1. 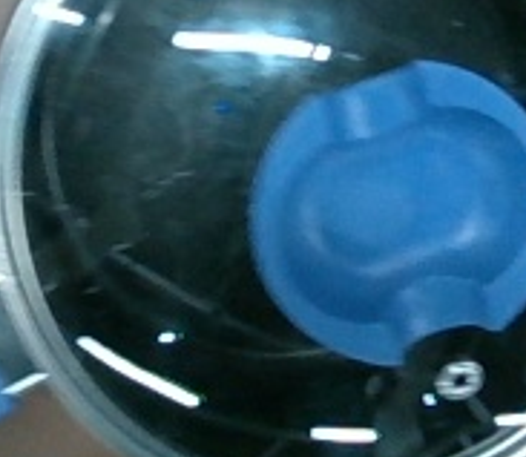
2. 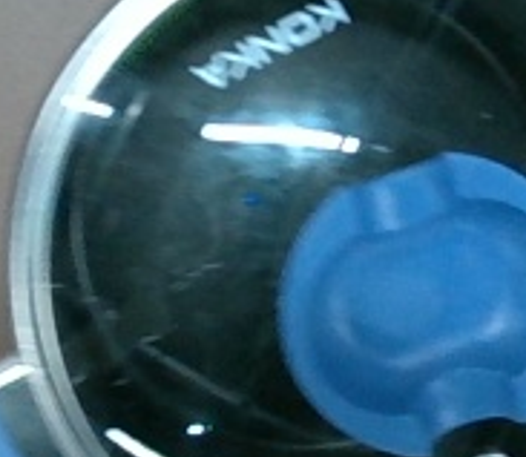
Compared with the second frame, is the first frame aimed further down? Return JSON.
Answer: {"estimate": "yes"}
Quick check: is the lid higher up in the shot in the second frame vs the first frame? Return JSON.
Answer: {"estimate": "no"}
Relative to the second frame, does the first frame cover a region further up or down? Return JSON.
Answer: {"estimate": "down"}
